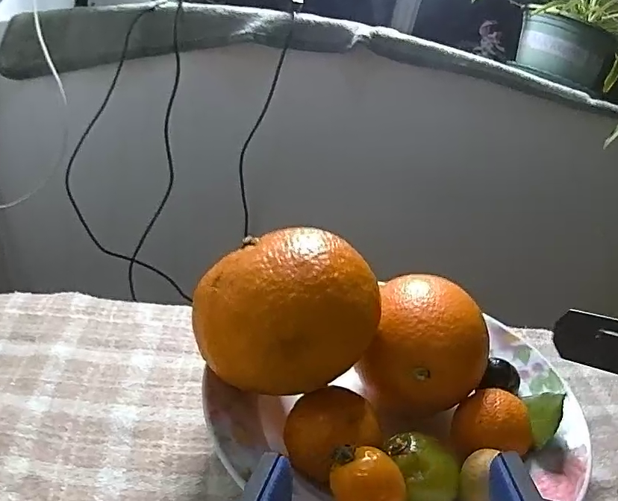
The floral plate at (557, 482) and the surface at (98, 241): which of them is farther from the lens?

The surface at (98, 241).

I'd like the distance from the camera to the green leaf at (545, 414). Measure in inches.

~6.7 in.

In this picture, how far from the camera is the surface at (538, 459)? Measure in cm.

~17.1 cm.

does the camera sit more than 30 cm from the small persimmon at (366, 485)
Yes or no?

No.

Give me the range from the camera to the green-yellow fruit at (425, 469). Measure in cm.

~15.0 cm.

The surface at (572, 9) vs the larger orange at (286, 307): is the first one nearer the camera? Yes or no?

No.

